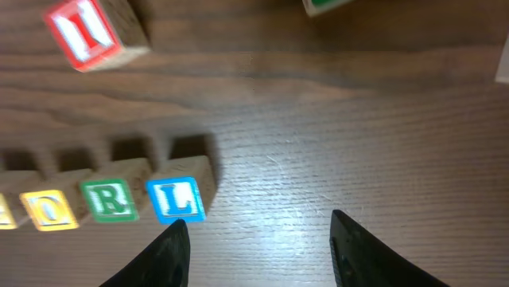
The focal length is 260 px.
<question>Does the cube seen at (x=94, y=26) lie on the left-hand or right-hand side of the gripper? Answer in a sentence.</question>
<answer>For the cube seen at (x=94, y=26), it's left.</answer>
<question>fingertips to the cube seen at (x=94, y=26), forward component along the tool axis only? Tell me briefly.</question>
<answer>Looks like 2.4 inches.</answer>
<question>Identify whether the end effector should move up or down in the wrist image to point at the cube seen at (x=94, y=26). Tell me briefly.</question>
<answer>Up from the camera's view.</answer>
